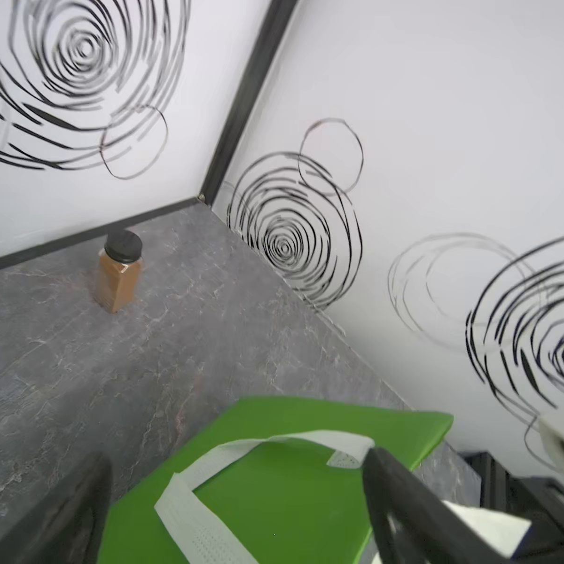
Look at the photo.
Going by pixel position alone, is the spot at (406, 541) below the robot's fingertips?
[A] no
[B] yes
B

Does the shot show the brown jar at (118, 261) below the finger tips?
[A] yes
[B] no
B

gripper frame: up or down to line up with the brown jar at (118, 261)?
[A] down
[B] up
A

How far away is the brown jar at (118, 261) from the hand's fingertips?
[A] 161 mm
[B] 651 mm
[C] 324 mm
C

